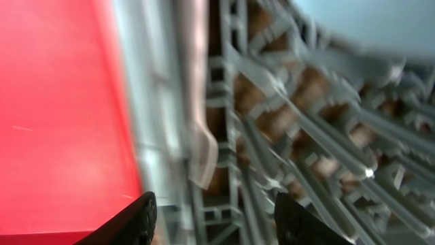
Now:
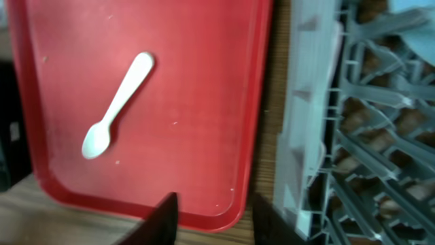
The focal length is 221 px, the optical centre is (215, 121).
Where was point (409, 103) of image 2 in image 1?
[281, 86]
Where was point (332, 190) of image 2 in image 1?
[239, 181]
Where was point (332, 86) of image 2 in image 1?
[218, 57]
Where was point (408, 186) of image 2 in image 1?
[317, 162]
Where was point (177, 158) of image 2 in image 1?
[45, 174]
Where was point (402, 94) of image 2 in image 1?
[272, 73]
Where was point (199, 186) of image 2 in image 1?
[87, 201]
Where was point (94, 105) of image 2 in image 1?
out of view
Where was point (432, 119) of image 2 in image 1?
[334, 87]
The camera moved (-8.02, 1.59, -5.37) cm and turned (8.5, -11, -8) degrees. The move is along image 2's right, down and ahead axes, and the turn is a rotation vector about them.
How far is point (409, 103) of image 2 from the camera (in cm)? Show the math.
In image 1: (281, 86)
Lens distortion: small
Without the rotation = (281, 86) rotated by (-8.5, 11, 8) degrees = (332, 131)
Disparity in x = 332 - 409 = -77 px
Pixels from centre = 332 - 215 = 117 px
Depth = (focal length * move right - pixels from centre * move ahead) / disparity = (221 * (-8.02) - 117 * (-5.37)) / (-77) = (-1772.42 - (-628.29)) / (-77) = -1144.13 / (-77) = 14.9 cm
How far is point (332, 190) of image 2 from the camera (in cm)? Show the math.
In image 1: (239, 181)
Lens distortion: small
Without the rotation = (239, 181) rotated by (-8.5, 11, 8) degrees = (274, 227)
Disparity in x = 274 - 332 = -58 px
Pixels from centre = 274 - 215 = 59 px
Depth = (focal length * move right - pixels from centre * move ahead) / disparity = (221 * (-8.02) - 59 * (-5.37)) / (-58) = (-1772.42 - (-316.83)) / (-58) = -1455.59 / (-58) = 25.1 cm
